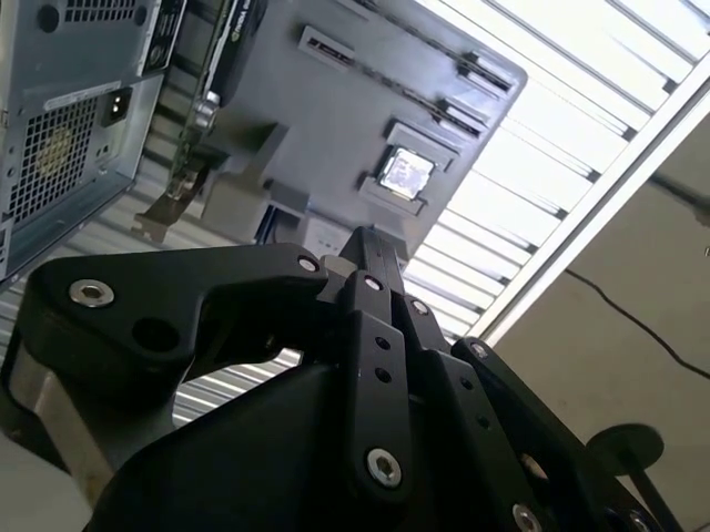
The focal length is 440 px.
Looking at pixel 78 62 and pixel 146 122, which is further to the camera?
pixel 146 122

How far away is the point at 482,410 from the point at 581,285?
1.453m

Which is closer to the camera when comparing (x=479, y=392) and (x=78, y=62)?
(x=479, y=392)

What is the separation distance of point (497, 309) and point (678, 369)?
156.8cm

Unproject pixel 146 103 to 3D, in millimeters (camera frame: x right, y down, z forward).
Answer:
(-155, -121, 326)

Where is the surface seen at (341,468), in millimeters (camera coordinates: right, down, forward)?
(-2, 28, 61)

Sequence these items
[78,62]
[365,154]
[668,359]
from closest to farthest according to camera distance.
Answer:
[78,62] → [365,154] → [668,359]

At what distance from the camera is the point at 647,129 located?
340 millimetres

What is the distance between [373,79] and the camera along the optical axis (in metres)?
0.315

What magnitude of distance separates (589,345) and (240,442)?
1.677m

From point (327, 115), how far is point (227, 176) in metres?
0.133

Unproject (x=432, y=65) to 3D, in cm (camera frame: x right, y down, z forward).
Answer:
(5.5, -14.2, 31.0)

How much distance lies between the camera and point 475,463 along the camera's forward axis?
0.070m

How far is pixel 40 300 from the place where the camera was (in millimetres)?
64

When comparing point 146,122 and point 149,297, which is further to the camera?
point 146,122

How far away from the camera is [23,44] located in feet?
0.539

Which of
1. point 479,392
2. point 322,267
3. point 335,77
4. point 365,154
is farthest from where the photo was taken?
point 365,154

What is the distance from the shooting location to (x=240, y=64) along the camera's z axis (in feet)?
0.861

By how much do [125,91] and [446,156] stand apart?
0.769ft

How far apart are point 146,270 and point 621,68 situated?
1.196 feet

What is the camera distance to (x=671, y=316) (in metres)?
1.398

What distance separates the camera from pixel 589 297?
1391 millimetres

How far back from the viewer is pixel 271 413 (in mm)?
71
